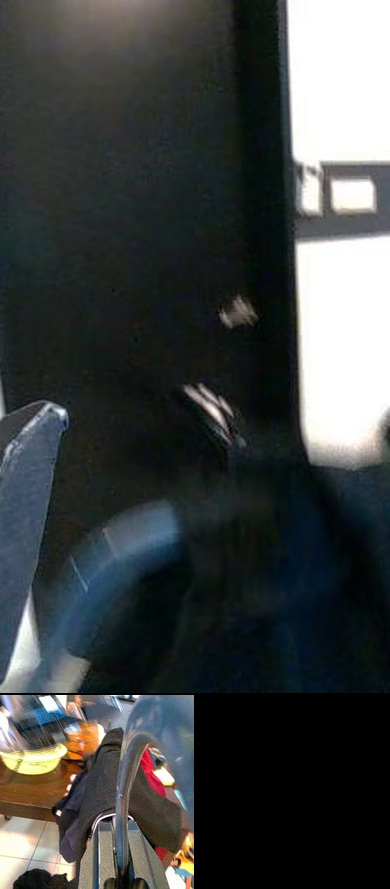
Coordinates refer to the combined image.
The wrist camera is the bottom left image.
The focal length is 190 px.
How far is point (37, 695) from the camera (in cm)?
22.4
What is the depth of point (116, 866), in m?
0.068
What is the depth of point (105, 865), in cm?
6.6
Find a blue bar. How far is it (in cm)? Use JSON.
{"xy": [123, 799], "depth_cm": 6.8}
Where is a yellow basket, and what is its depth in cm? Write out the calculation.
Location: (34, 759)
Opposite edges: (5, 765), (62, 757)
Span in the image = sqrt((62 - 5)^2 + (765 - 757)^2) = 58 px
Actual span ≈ 23.8 cm
Distance from the camera = focal length * actual span / span in the image = 190 * 23.8 / 58 = 78.0 cm
